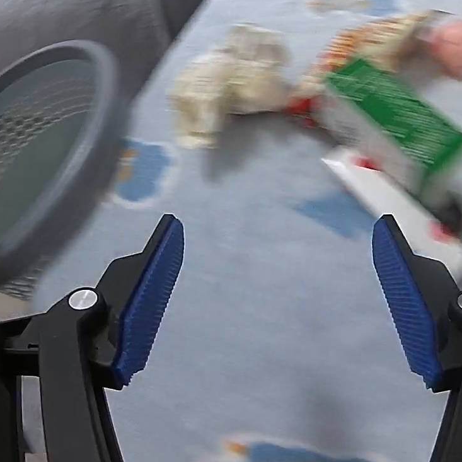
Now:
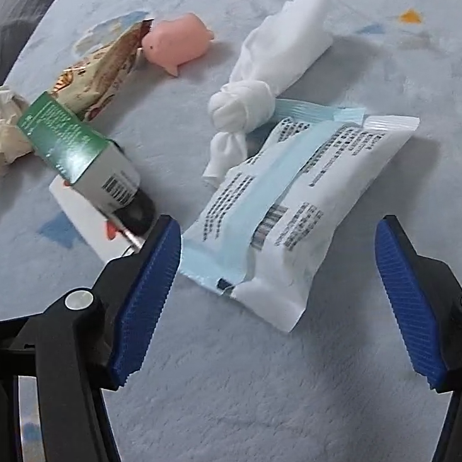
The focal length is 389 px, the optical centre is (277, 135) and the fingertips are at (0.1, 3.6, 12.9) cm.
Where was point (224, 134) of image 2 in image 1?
out of view
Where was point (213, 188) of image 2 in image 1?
out of view
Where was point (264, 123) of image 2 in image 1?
out of view
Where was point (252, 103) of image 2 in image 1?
out of view
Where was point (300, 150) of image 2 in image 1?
out of view
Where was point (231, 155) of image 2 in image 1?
out of view
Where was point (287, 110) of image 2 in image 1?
out of view
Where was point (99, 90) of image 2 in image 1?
[395, 68]
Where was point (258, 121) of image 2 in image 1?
out of view
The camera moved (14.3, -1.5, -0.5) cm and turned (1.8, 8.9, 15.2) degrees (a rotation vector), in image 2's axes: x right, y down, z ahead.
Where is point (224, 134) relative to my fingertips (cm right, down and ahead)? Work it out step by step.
In image 1: out of view, so can't triangulate
Depth ≈ 19.9 cm
Right of the camera = (x - centre x) × depth / focal length = (224 - 277) × 19.9 / 389 = -2.7 cm
Down from the camera = (y - centre y) × depth / focal length = (134 - 135) × 19.9 / 389 = -0.1 cm
Offset = (right, down, depth) - fingertips = (-2.7, -0.1, 19.9) - (0.1, 3.6, 12.9) = (-2.8, -3.7, 7.0) cm
Between the fingers? no
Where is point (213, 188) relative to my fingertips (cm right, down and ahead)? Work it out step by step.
In image 1: out of view, so can't triangulate
Depth ≈ 20.0 cm
Right of the camera = (x - centre x) × depth / focal length = (213 - 277) × 20.0 / 389 = -3.3 cm
Down from the camera = (y - centre y) × depth / focal length = (188 - 135) × 20.0 / 389 = 2.7 cm
Offset = (right, down, depth) - fingertips = (-3.3, 2.7, 20.0) - (0.1, 3.6, 12.9) = (-3.4, -0.9, 7.1) cm
Between the fingers? no
